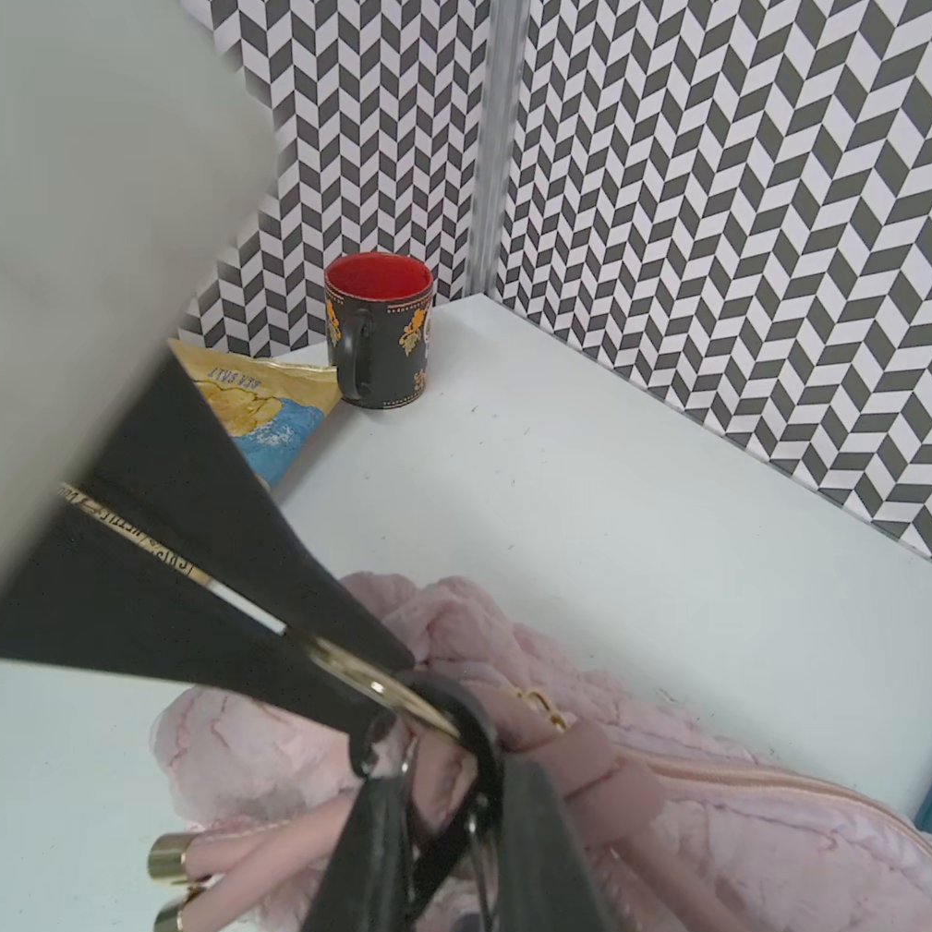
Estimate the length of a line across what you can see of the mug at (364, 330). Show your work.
Physical size ≈ 8.9 cm
Endpoints: (327, 330), (427, 330)
Size in pixels = 427 - 327 = 100 px
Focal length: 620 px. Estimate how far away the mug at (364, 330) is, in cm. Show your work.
Distance from the camera = focal length · physical size / size in pixels = 620 · 8.9 / 100 = 55.2 cm
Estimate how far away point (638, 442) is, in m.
0.601
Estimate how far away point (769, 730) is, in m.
0.384
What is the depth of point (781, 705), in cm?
39.8
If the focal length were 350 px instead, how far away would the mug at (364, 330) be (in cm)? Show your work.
Distance from the camera = focal length · physical size / size in pixels = 350 · 8.9 / 100 = 31.1 cm
